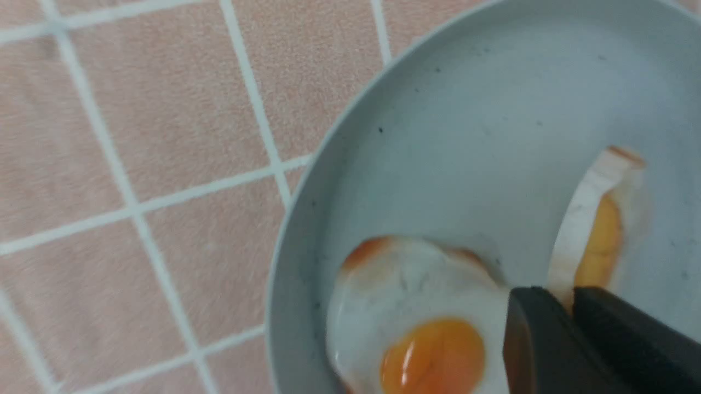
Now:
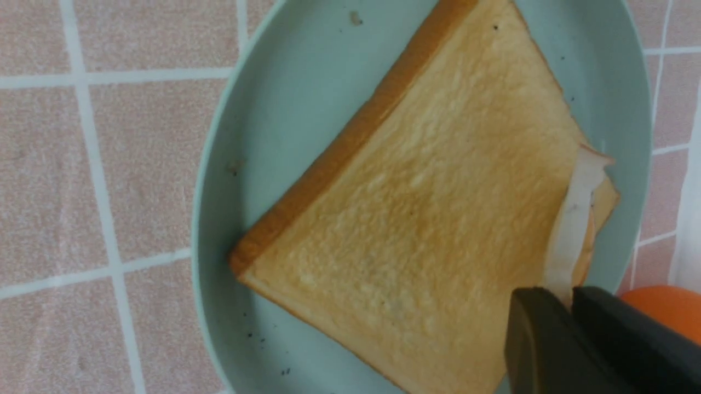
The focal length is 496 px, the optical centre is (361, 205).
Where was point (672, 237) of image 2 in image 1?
out of view
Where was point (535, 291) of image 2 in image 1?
on the gripper
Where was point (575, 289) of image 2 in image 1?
on the gripper
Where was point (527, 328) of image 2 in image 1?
on the gripper
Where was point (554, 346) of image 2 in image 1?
on the gripper
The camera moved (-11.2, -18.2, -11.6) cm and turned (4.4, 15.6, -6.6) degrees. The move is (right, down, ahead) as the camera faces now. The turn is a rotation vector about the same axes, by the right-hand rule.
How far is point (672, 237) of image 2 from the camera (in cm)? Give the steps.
Match in image 1: out of view, so can't triangulate
Depth by eye ≈ 28.7 cm
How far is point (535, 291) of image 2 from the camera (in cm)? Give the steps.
Match in image 1: it moves with the camera, so can't triangulate
Depth by eye ≈ 10.6 cm
